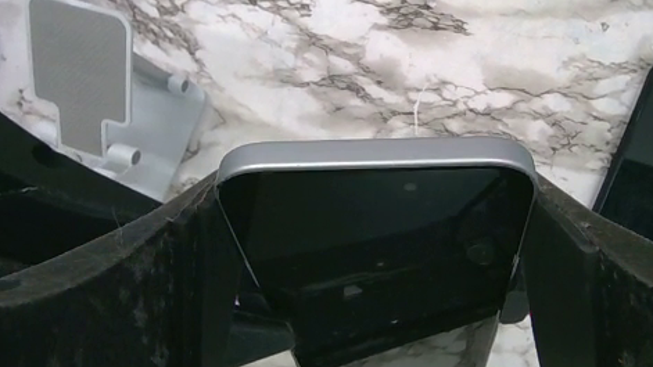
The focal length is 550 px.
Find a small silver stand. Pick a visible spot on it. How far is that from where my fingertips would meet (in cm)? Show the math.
Where the fingertips would meet: pixel (379, 186), depth ≈ 14.9 cm
Small silver stand: pixel (129, 114), depth ≈ 30.9 cm
Ahead = object depth - fingertip depth = 30.9 - 14.9 = 16.0 cm
Right of the fingertips ≈ -14.9 cm
Down from the fingertips ≈ -2.0 cm
Straight-line distance = sqrt(ahead^2 + right^2 + down^2) = sqrt(16.0^2 + (-14.9)^2 + (-2.0)^2) = 22.0 cm
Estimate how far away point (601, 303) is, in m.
0.083
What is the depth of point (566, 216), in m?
0.105
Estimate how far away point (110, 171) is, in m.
0.322
